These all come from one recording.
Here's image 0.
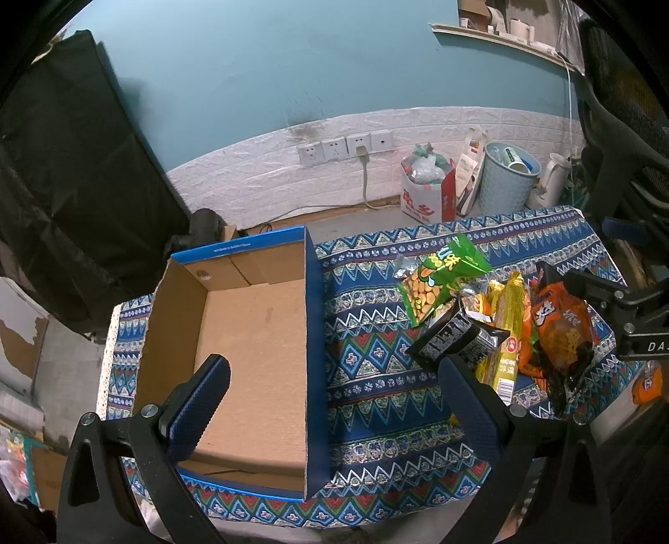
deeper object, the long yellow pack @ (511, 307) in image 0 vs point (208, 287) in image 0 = point (208, 287) in image 0
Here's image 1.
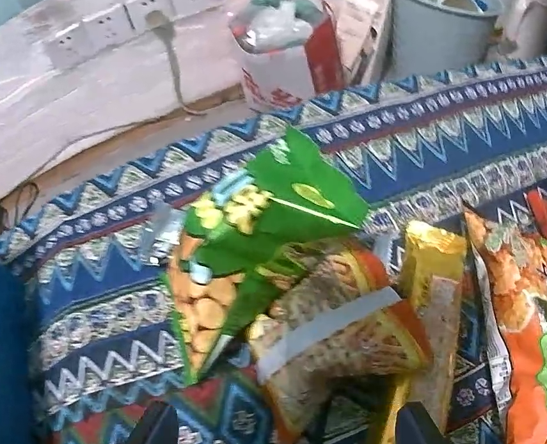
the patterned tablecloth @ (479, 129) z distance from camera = 29.8 cm
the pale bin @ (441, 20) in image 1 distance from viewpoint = 66.4 cm
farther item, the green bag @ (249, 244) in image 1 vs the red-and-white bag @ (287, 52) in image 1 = the red-and-white bag
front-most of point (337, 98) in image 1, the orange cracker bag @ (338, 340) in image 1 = the orange cracker bag @ (338, 340) in image 1
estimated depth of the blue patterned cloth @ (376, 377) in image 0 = 29.8 cm
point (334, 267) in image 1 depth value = 19.7 cm
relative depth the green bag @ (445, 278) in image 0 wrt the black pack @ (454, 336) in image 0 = 5.4 cm
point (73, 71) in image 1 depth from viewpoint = 71.5 cm
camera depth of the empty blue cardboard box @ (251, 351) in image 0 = 36.1 cm
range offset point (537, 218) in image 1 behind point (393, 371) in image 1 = 7.8 cm
